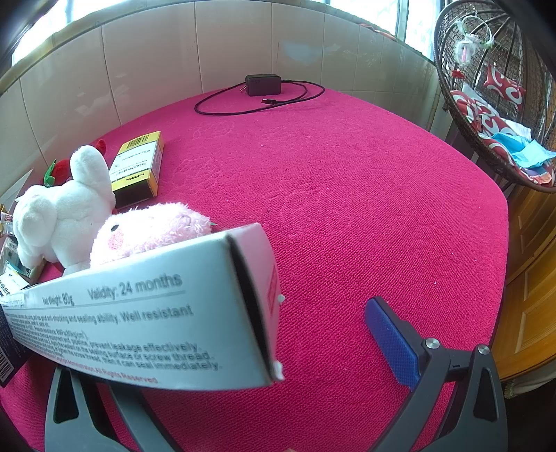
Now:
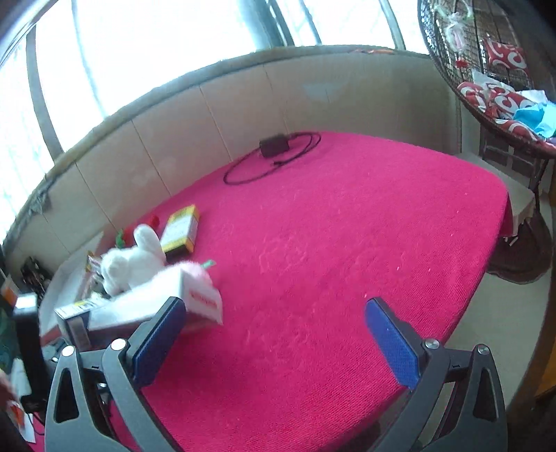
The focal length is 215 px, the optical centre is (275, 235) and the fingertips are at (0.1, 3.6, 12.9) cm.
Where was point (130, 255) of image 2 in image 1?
[60, 196]
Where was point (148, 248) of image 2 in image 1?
[90, 183]
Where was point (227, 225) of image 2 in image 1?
[212, 162]
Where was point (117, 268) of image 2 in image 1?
[36, 219]
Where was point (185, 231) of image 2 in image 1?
[147, 162]
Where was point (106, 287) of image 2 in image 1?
[21, 256]
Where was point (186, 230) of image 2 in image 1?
[148, 161]
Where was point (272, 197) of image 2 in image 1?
[274, 137]
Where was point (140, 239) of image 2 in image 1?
[80, 167]
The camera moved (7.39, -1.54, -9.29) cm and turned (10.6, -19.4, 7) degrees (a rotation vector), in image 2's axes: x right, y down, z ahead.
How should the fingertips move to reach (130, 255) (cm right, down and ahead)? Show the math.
In image 1: (60, 196)
Lens distortion: too large to triangulate
Estimated depth ≈ 22.3 cm
Right of the camera ≈ -18.1 cm
Down from the camera ≈ 2.5 cm
From the fingertips = (right, down, depth) − fingertips = (-18.1, 2.5, 22.3) − (0.1, 3.6, 12.9) = (-18.2, -1.1, 9.4) cm
Between the fingers? no
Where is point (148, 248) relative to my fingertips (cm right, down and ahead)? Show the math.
In image 1: (90, 183)
Lens distortion: too large to triangulate
Estimated depth ≈ 24.2 cm
Right of the camera ≈ -16.5 cm
Down from the camera ≈ 1.7 cm
From the fingertips = (right, down, depth) − fingertips = (-16.5, 1.7, 24.2) − (0.1, 3.6, 12.9) = (-16.6, -1.9, 11.3) cm
Between the fingers? no
